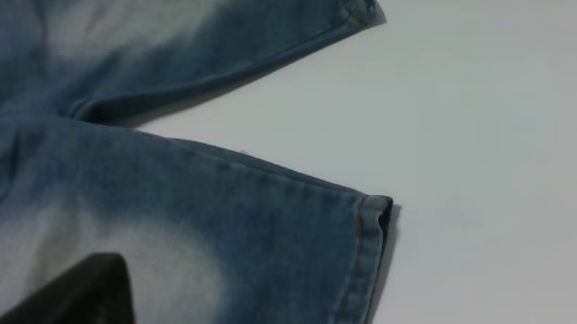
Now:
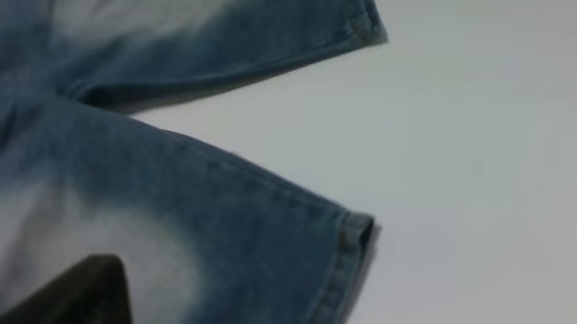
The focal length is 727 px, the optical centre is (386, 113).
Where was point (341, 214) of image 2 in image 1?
[358, 199]
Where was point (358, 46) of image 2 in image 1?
[356, 29]
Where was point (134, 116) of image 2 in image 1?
[138, 128]
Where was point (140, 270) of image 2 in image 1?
[162, 280]
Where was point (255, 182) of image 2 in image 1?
[267, 178]
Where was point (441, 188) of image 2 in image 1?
[457, 160]
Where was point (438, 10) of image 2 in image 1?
out of view
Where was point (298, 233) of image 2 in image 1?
[317, 224]
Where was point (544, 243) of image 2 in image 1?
[569, 202]
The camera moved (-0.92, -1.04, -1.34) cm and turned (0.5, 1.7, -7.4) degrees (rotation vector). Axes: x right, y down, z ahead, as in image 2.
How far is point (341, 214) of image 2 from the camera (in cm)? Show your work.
Same point in image 1: (358, 199)
Lens distortion: small
With the camera's turn undone = (358, 199) rotated by (-0.5, -1.7, 7.4) degrees = (325, 200)
Disparity in x = 325 − 341 = -16 px
Pixels from centre = 325 − 386 = -61 px
Depth = (focal length × move right − pixels from centre × move ahead) ÷ disparity = (727 × (-0.92) − (-61) × (-1.34)) ÷ (-16) = (-668.84 − 81.74) ÷ (-16) = -750.58 ÷ (-16) = 46.9 cm
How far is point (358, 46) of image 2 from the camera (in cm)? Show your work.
Same point in image 1: (356, 29)
Lens distortion: small
With the camera's turn undone = (356, 29) rotated by (-0.5, -1.7, 7.4) degrees = (345, 31)
Disparity in y = 31 − 46 = -15 px
Pixels from centre = 31 − 113 = -82 px
Depth = (focal length × move down − pixels from centre × move ahead) ÷ disparity = (727 × (-1.04) − (-82) × (-1.34)) ÷ (-15) = (-756.08 − 109.88) ÷ (-15) = -865.96 ÷ (-15) = 57.7 cm
